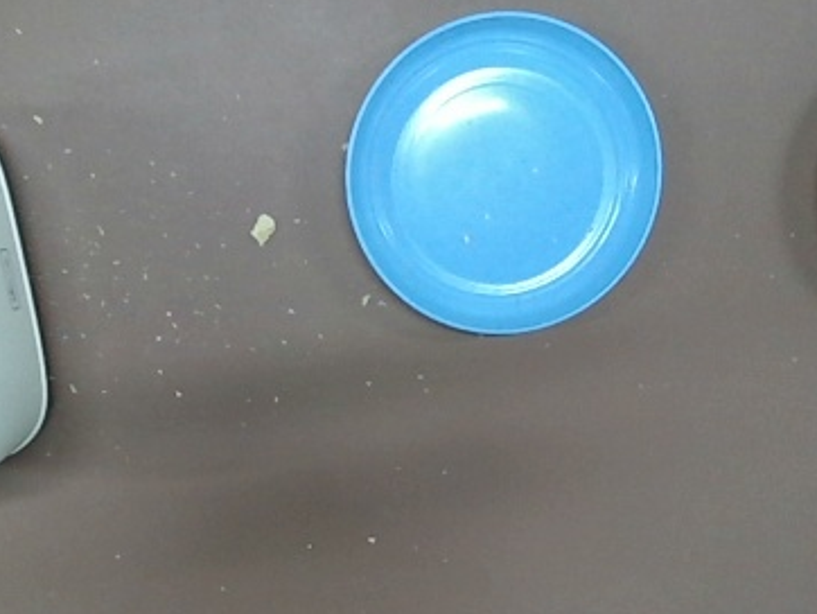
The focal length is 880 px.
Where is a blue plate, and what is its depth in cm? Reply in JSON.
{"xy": [506, 159], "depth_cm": 56.0}
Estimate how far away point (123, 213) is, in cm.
56.6
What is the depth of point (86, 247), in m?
0.569
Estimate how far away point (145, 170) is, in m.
0.562
